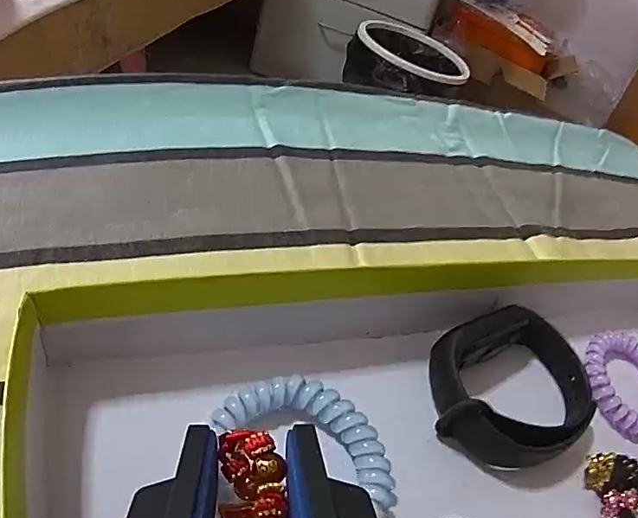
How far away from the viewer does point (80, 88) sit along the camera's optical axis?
0.746 ft

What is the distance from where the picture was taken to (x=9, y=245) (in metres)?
0.16

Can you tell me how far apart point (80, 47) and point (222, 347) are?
718 millimetres

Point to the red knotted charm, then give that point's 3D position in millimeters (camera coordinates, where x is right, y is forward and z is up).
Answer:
(264, 508), at (-12, 116, -59)

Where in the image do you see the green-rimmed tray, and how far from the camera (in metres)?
(16, 391), 0.104 metres

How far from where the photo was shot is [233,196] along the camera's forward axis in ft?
0.69

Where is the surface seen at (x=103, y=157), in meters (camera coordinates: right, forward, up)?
(-0.088, 0.204, 0.043)

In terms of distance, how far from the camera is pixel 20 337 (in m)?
0.11

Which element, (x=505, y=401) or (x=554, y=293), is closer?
(x=505, y=401)

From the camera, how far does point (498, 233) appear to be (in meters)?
0.24

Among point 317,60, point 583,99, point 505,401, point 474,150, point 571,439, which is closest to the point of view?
point 571,439

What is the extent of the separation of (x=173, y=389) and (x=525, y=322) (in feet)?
0.40

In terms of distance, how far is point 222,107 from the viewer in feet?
0.80

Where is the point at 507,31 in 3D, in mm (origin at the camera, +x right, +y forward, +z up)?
(506, 1250, 600)

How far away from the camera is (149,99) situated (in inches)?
9.22

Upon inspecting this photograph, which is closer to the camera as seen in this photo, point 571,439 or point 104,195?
point 571,439

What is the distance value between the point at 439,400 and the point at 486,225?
0.378 feet

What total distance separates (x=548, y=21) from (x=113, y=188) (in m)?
1.57

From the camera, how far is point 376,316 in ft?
0.55
